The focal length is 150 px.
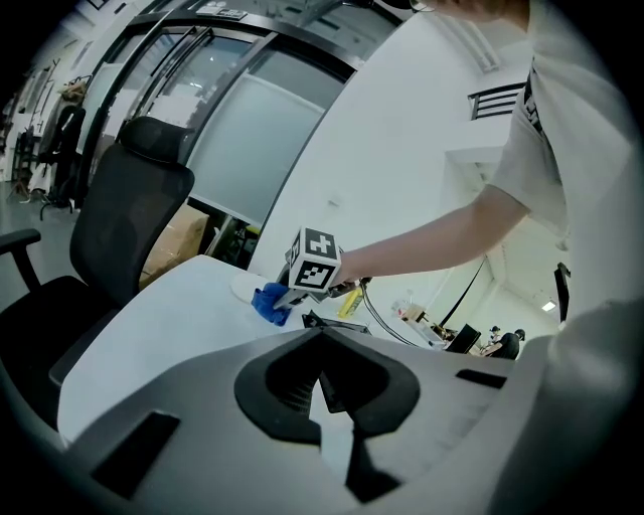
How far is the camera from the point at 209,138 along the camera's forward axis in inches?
38.11

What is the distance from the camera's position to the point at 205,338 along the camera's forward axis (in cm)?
23.4

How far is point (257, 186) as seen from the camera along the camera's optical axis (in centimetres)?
123.1

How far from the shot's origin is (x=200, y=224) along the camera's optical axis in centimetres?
93.1

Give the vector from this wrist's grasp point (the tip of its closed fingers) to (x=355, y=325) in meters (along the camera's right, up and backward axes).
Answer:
(0.095, -0.149, -0.293)

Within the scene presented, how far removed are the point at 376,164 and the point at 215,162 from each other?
54.05 inches

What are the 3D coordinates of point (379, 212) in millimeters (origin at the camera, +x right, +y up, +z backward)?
(509, 355, -1208)

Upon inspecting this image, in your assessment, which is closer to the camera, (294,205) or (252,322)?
(252,322)

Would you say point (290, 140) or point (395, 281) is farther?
point (395, 281)

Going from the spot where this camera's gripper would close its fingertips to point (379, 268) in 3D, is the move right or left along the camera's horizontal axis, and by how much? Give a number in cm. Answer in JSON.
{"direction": "right", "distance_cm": 10.0}

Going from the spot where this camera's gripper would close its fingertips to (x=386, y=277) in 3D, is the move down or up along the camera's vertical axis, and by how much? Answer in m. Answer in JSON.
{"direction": "down", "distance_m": 0.175}

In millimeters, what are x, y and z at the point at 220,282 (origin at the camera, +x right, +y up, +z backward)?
(-300, -84, -412)

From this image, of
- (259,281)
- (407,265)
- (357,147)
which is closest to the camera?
(407,265)

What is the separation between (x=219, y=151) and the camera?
3.411 feet

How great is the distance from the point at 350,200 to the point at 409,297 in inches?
31.98

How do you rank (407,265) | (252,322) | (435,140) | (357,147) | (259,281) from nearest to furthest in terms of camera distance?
(407,265)
(252,322)
(259,281)
(357,147)
(435,140)

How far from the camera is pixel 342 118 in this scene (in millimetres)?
886

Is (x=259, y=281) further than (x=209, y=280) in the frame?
Yes

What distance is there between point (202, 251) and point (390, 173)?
2053 mm

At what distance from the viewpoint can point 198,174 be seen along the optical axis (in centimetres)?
105.2

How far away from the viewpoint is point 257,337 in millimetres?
309

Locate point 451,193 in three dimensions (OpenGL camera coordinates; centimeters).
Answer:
(151.6, 70.4, -135.5)

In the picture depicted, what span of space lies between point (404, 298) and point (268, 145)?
1.511 m

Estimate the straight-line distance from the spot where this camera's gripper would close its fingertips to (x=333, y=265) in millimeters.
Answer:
121

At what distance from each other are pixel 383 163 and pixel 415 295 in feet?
5.163

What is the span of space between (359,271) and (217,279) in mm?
419

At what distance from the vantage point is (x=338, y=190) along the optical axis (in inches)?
42.14
